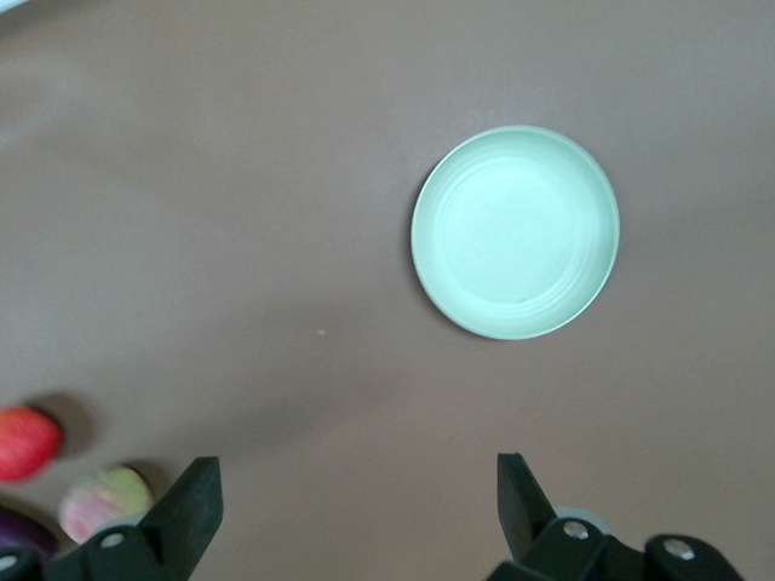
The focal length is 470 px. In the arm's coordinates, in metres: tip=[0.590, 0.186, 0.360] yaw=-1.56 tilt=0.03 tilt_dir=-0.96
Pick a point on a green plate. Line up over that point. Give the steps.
Green plate: pixel (515, 223)
Spot straight below the gripper: (369, 314)
Gap right in the picture ≈ 0.161 m
Gap up in the picture ≈ 0.099 m
Picture right, in the arm's axes = (cos(yaw), sin(yaw)) = (cos(-1.56), sin(-1.56)) = (0.011, -1.000)
Picture up, in the arm's axes = (-sin(yaw), cos(yaw)) = (1.000, 0.011)
Move = gap right × picture right + gap up × picture up = 0.161 × (0.011, -1.000) + 0.099 × (1.000, 0.011) = (0.101, -0.160) m
Target = tip + move = (0.590, 0.186) + (0.101, -0.160) = (0.691, 0.026) m
Length of the move = √(0.101² + (-0.160)²) = 0.189 m
Lined up already (within 0.02 m)? 0.189 ≥ 0.02, so no
